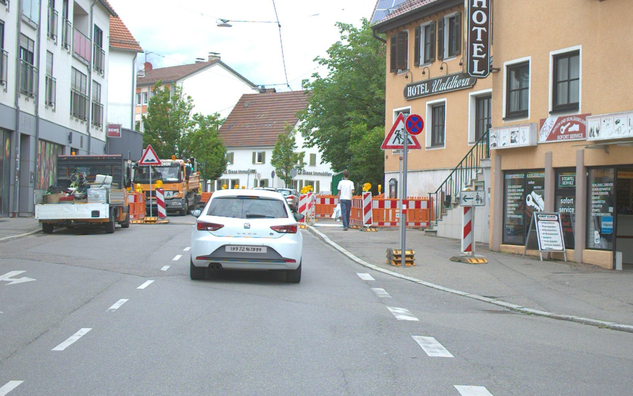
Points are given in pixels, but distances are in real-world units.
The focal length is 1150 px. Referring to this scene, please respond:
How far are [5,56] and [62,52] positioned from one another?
9.29m

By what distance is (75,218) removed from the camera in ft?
105

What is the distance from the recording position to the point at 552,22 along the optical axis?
2567cm

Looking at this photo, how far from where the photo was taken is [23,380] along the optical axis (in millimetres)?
8699

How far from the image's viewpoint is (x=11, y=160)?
39.9m

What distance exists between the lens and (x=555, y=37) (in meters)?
25.6

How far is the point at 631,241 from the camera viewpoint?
27.1m

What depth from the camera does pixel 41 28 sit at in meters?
43.4

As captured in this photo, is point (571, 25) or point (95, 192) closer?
point (571, 25)

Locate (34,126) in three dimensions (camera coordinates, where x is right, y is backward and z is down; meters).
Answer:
(-10.45, -42.58, -2.63)

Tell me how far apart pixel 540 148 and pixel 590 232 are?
8.65 ft

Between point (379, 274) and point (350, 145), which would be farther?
point (350, 145)

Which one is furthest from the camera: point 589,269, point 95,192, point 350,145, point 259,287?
point 350,145

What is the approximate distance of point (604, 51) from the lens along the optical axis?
78.2 feet

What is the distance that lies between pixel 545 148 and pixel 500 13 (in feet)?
12.0

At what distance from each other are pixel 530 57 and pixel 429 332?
15.3 meters

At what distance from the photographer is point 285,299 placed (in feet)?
51.8

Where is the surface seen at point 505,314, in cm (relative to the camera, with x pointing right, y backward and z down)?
(255, -1554, 156)

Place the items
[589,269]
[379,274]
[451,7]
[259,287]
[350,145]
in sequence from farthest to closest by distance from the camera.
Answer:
[350,145]
[451,7]
[589,269]
[379,274]
[259,287]

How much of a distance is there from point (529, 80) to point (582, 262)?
500 cm

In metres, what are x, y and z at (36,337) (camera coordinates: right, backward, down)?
(-2.71, -11.09, 1.34)

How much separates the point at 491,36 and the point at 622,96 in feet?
16.1

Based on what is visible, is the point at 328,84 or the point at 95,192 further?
the point at 328,84
